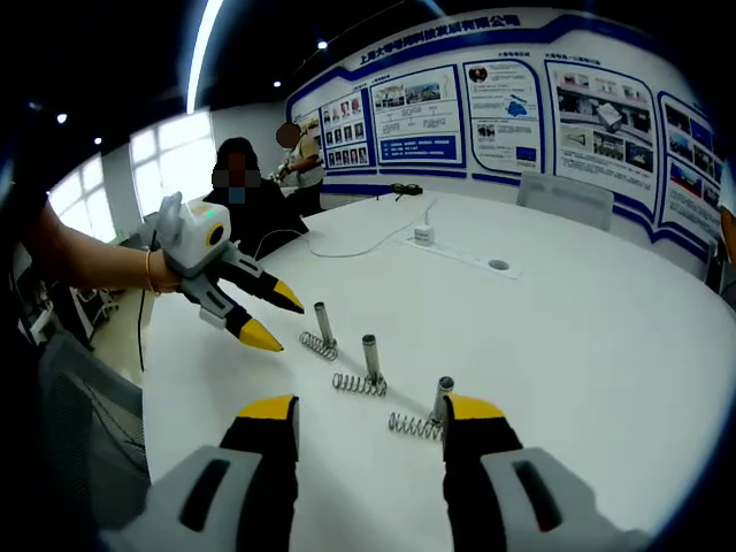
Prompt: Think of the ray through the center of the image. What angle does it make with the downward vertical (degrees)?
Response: 62

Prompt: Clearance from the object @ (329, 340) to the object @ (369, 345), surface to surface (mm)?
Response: 65

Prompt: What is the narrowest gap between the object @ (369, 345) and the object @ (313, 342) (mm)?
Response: 54

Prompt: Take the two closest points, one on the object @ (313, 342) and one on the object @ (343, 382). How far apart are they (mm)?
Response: 26

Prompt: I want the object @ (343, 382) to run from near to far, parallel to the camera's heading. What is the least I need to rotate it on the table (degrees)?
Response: 69

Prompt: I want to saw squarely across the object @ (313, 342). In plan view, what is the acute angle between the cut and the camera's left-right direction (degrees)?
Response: 49

